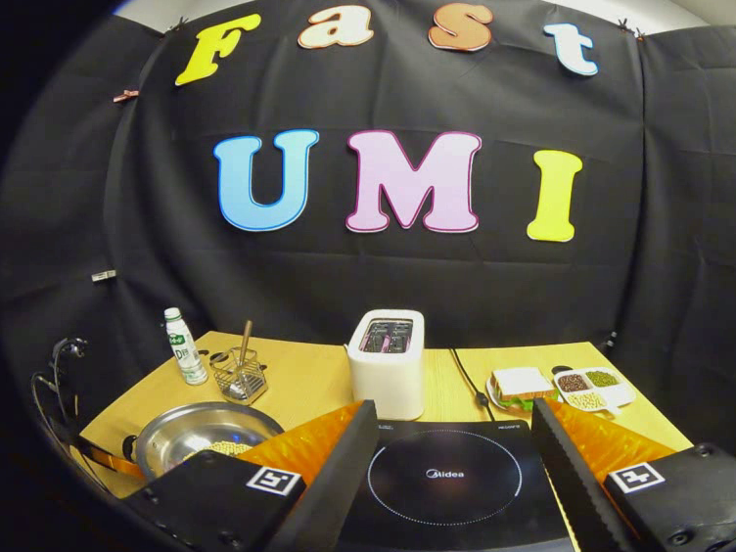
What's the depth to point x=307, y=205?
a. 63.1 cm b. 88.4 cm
b
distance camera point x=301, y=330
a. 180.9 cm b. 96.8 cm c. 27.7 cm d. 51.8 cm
b
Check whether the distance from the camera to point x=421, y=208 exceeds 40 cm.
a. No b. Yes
b
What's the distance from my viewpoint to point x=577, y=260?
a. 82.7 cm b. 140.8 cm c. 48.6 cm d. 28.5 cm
a
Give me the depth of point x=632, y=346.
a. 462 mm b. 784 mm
b
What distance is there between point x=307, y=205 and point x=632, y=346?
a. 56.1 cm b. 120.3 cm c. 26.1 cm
b
